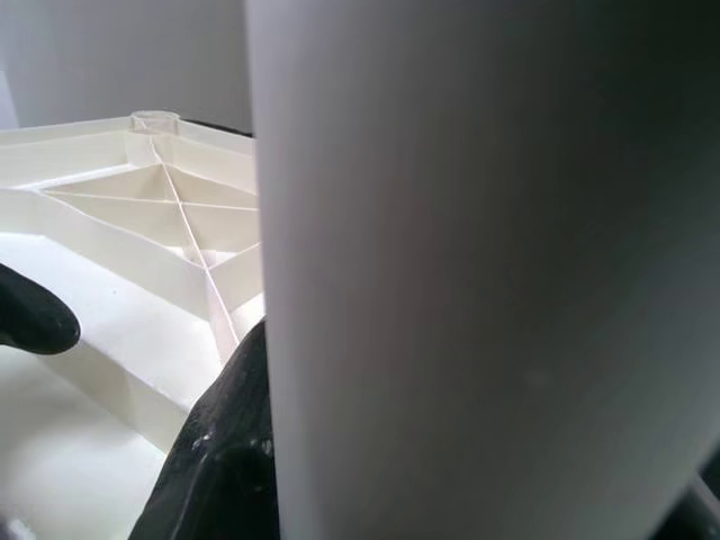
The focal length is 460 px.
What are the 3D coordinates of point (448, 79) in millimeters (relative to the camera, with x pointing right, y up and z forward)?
(9, 18, 46)

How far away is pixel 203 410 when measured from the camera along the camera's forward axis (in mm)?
67

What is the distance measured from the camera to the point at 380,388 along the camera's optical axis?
0.196 feet

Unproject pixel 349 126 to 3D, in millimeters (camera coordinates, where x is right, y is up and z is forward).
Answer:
(-1, 15, 51)

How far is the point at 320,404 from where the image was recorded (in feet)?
0.209

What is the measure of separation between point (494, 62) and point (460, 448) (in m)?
0.048

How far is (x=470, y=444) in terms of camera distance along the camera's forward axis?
6.1cm

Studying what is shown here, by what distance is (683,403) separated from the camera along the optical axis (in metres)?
0.061

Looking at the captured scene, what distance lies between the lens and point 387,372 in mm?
59

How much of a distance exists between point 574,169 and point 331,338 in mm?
35

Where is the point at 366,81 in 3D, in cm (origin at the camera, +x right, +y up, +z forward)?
(0.1, 1.9, 4.9)

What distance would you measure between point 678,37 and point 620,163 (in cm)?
1.2

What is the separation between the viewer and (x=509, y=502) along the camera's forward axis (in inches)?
2.58

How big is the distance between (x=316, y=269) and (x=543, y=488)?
4.5 cm

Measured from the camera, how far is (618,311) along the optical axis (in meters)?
0.054

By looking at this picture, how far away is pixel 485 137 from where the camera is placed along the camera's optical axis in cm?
4.7
